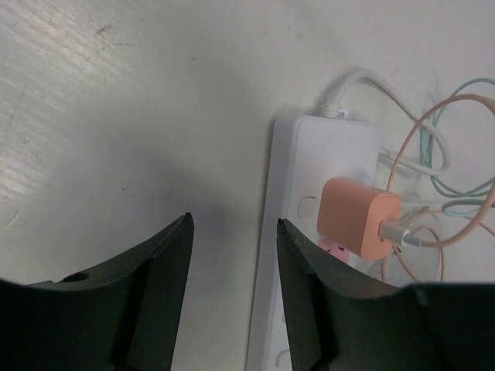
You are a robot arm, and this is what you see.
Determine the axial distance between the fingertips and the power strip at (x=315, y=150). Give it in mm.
63 millimetres
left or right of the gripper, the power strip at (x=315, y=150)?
right
